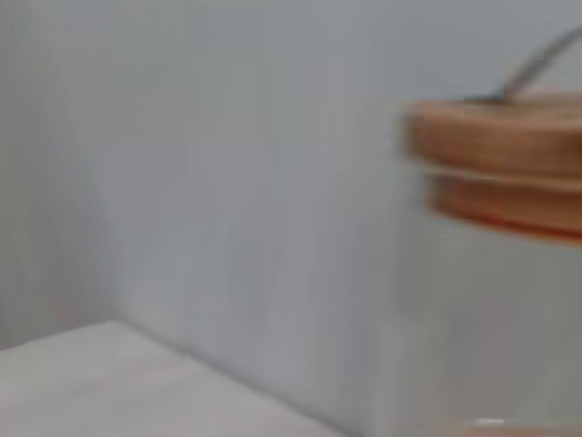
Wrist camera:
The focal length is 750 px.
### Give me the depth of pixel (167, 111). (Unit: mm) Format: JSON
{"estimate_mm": 784}

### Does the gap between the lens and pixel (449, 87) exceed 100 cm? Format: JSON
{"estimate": false}

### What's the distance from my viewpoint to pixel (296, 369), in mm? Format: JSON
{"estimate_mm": 709}

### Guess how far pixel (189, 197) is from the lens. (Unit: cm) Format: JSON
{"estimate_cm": 78.2}

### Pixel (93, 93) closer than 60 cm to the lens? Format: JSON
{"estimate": false}

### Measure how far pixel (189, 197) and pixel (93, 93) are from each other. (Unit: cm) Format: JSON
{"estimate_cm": 20.4}

